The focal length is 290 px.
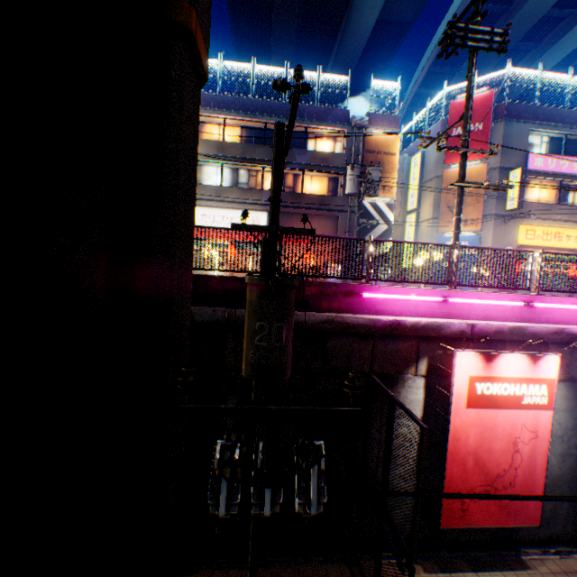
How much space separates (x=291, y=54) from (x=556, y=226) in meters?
29.5

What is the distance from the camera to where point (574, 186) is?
65.0 feet

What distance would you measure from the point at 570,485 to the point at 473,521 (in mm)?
3424

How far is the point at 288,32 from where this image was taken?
2794cm

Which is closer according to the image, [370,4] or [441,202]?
[441,202]

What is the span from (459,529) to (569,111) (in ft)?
82.4

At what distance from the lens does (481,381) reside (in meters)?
6.84

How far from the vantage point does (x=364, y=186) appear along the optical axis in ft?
53.4

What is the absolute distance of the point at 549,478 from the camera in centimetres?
792

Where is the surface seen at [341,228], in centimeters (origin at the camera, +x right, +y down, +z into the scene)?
(378, -429, 2066)

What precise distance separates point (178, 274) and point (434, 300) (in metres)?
6.39

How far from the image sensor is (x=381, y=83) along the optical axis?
66.6 ft

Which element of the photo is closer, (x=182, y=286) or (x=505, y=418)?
(x=182, y=286)

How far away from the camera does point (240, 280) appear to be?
7.18m

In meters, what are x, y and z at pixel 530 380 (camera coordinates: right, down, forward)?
(5.83, 2.23, 6.95)

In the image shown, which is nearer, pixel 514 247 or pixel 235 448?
pixel 235 448

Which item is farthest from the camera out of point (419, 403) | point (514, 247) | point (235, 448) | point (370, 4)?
point (370, 4)

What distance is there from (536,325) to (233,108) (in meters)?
20.5

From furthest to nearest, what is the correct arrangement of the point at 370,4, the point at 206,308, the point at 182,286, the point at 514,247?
the point at 370,4
the point at 514,247
the point at 206,308
the point at 182,286

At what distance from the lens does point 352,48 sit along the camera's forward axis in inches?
1155

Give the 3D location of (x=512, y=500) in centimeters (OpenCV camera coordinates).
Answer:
(552, 523, 711)

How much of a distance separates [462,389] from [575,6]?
36.8 meters

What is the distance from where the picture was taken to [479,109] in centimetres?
1906
